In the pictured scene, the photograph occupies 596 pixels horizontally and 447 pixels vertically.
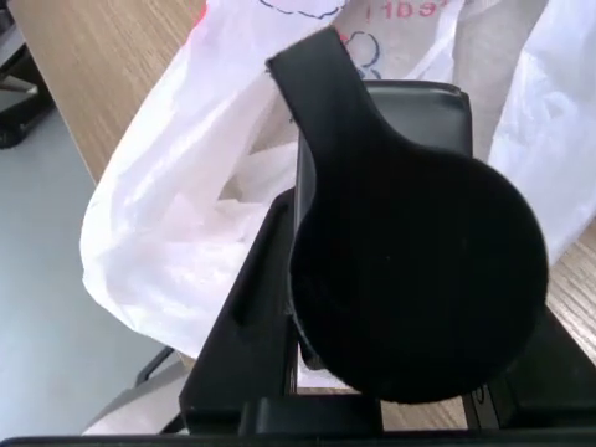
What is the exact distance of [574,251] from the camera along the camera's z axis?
0.541ft

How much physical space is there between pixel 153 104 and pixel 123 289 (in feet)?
0.259

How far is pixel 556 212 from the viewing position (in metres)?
0.121

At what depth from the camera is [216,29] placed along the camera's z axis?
0.178m

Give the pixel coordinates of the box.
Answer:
[422,106]

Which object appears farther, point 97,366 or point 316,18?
point 97,366

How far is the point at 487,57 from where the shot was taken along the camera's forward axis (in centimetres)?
20.2

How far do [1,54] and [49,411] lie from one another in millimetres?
1106

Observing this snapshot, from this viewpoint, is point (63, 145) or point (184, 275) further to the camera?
point (63, 145)

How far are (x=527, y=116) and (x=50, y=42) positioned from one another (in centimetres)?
39.2

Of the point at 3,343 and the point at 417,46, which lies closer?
the point at 417,46

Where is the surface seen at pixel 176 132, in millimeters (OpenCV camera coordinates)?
(-48, -37, 166)

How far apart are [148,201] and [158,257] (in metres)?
0.022

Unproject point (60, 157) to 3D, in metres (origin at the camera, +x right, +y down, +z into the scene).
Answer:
(-0.800, -0.225, 1.427)

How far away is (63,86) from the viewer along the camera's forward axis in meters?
0.337

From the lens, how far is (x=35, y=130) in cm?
152.0

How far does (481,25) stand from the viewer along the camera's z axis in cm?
21.1

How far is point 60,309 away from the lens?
46.46 inches
